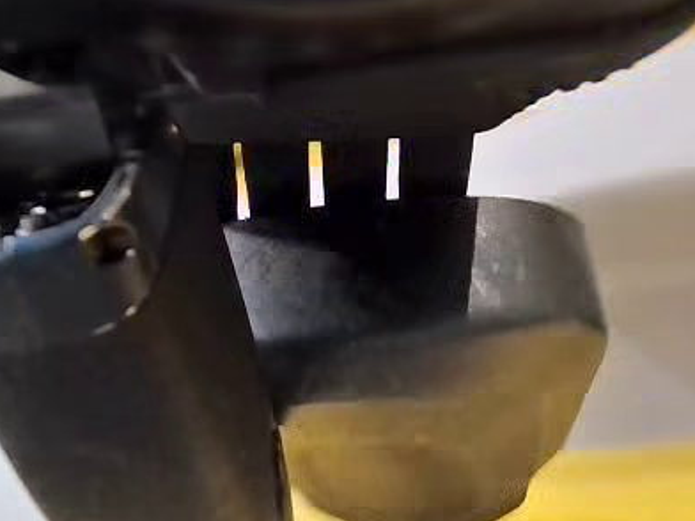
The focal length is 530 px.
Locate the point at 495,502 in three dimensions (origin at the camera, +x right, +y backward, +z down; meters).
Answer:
(0.035, -0.132, 0.058)

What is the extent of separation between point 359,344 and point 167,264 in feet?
0.151

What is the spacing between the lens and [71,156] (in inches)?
2.30

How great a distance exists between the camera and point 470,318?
9.5 centimetres

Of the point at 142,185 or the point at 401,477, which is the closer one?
the point at 142,185

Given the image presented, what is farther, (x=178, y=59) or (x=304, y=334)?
(x=304, y=334)

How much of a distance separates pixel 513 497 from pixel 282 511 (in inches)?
2.69

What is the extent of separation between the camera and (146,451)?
2.78 inches

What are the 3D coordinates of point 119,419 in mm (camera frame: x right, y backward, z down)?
(-30, -67, 21)

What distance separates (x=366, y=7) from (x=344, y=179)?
0.072 m

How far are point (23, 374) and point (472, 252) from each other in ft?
0.242

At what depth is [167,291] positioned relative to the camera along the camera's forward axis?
63mm

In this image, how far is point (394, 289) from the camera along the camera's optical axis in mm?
99

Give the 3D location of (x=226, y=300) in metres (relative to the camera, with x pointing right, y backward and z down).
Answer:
(-0.017, -0.073, 0.006)

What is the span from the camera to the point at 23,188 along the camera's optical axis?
60 mm

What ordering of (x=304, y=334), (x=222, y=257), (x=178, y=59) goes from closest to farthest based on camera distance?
(x=178, y=59), (x=222, y=257), (x=304, y=334)

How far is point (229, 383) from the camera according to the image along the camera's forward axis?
0.249 feet

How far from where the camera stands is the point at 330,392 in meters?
0.101

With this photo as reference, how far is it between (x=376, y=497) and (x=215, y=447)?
6.6 centimetres

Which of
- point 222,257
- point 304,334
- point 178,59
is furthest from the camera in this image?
point 304,334

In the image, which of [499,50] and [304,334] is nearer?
[499,50]

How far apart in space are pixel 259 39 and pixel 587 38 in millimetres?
32

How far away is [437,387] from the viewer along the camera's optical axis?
10.1 cm
